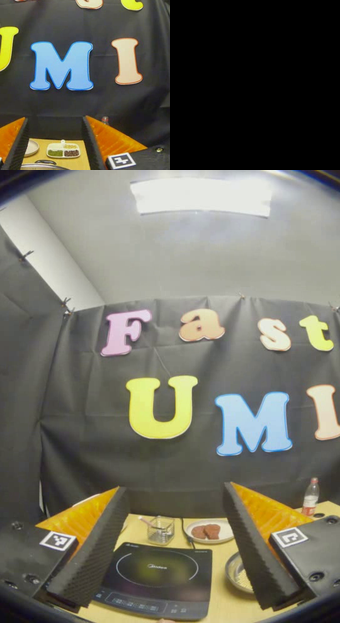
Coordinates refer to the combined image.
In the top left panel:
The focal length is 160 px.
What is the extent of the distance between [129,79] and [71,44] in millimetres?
421

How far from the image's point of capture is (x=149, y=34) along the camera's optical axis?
91.1 centimetres

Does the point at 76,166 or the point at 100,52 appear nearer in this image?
the point at 76,166

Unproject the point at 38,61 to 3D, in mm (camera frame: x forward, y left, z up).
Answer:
(825, 262, 149)

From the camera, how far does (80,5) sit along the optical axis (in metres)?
0.86

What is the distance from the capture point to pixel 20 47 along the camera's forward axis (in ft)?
2.65

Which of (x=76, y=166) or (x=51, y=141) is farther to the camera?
(x=51, y=141)

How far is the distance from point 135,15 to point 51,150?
1.05 m

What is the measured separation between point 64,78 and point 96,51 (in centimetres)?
25.9

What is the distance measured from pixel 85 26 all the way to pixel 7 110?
742mm

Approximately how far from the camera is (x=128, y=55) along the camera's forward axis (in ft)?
2.93

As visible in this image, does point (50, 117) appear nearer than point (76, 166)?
No

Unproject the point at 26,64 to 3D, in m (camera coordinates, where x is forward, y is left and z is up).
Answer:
(0.817, 0.334, 0.129)

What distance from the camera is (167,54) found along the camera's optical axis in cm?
88.1

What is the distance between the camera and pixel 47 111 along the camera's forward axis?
0.84m

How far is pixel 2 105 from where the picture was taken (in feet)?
2.62

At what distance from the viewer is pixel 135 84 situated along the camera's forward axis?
895 millimetres

